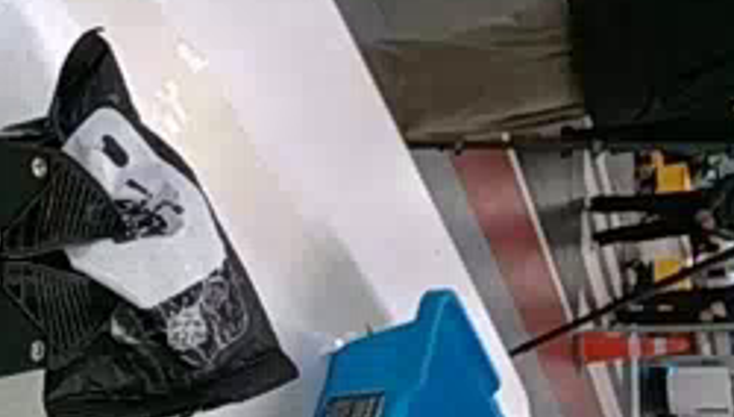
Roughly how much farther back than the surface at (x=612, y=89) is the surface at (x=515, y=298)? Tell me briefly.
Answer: Around 7.9 feet, I think.
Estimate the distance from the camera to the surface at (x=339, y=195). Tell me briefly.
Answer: 1.4 feet or so.
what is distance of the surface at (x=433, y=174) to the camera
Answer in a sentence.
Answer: The surface at (x=433, y=174) sits about 9.4 feet away.
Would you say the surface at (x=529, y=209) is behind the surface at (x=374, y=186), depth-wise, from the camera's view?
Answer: Yes
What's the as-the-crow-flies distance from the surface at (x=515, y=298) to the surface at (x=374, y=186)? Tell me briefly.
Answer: Just about 11.0 feet.
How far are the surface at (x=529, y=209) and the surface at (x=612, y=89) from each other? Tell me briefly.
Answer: ~9.6 feet
